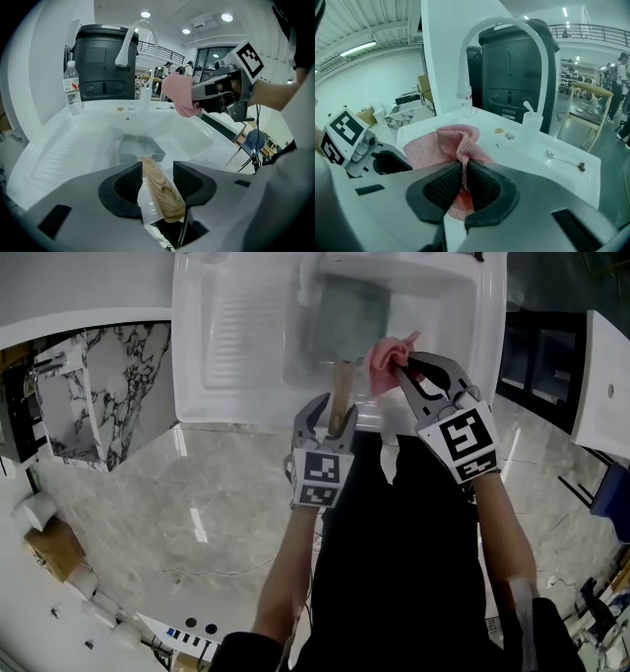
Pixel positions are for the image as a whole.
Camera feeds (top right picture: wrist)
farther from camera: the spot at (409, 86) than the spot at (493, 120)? yep
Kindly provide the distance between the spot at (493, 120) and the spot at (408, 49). 374.2 cm
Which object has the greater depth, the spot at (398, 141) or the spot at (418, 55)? the spot at (418, 55)
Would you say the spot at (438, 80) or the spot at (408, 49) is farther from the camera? the spot at (408, 49)
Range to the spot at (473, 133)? 11.4 cm
